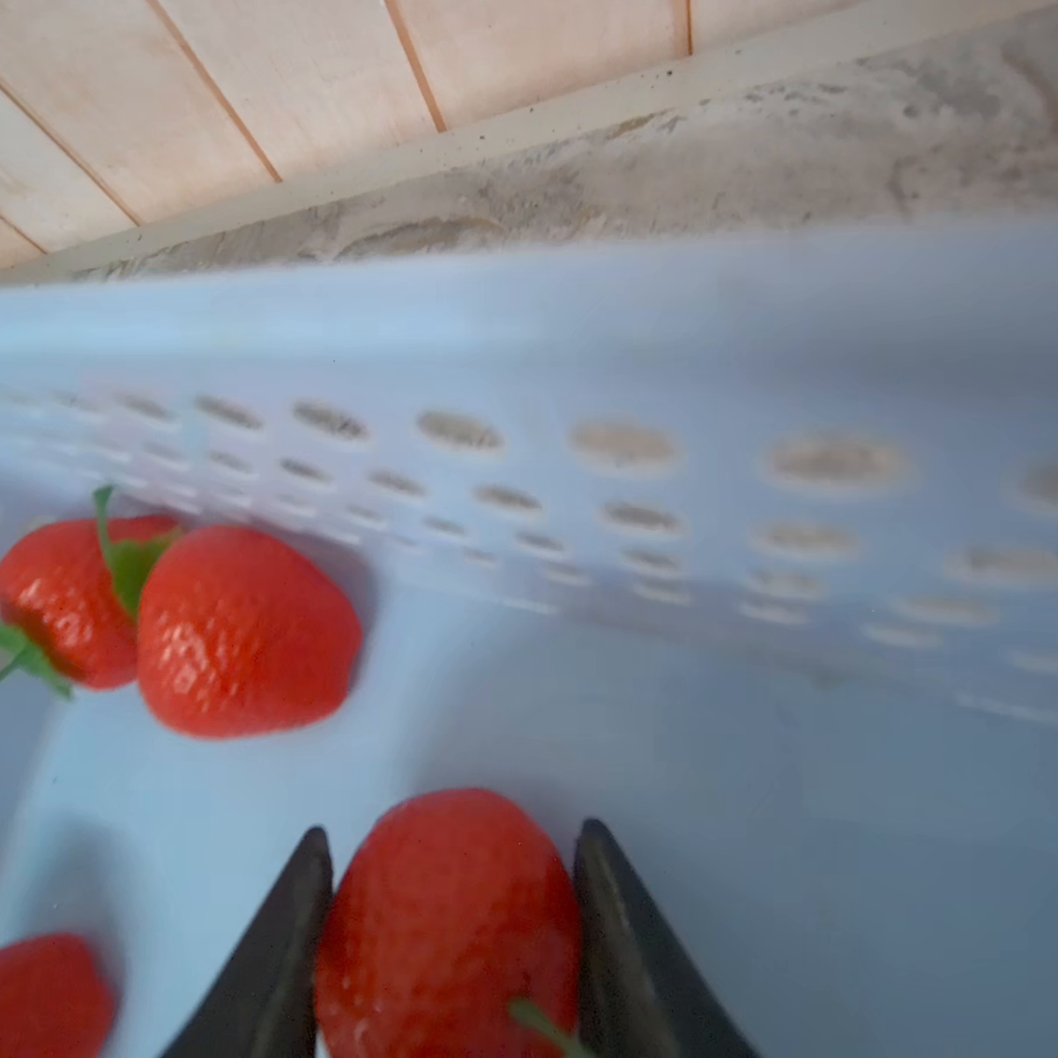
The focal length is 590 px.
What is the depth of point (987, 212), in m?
0.109
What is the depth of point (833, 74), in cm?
13.0
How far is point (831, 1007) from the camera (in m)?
0.083
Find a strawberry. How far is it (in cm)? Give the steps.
Position in the image: (453, 920)
Endpoints: (326, 923), (580, 923)
Span in the image = 580 - 326 = 254 px
True span ≈ 3.4 cm
Distance from the camera = focal length × true span / span in the image = 590 × 3.4 / 254 = 7.9 cm
